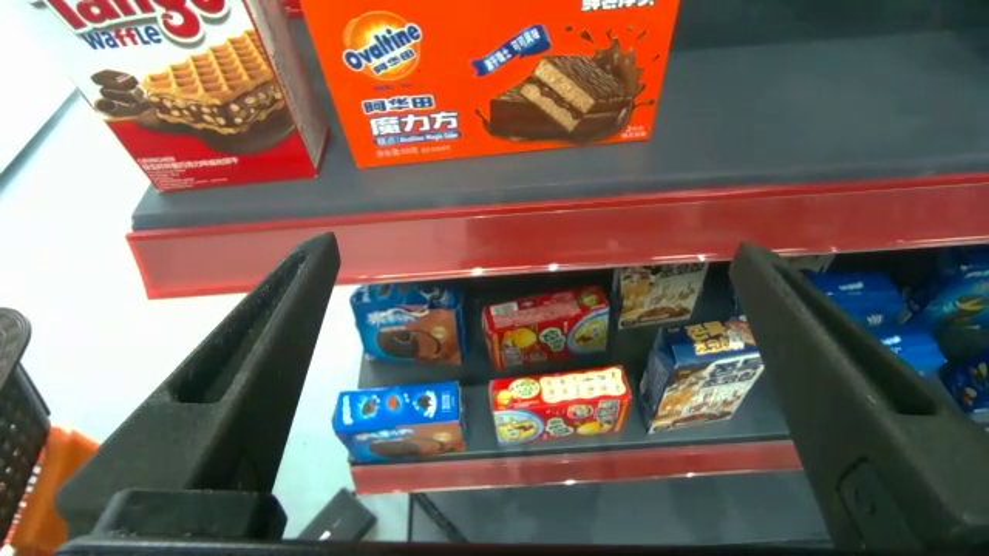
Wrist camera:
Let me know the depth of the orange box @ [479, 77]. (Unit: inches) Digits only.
9.6
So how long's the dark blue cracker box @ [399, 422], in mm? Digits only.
128
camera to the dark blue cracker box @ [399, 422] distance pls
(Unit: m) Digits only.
0.501
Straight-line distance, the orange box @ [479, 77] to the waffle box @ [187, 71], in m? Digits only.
0.133
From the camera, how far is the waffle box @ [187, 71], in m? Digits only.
0.226
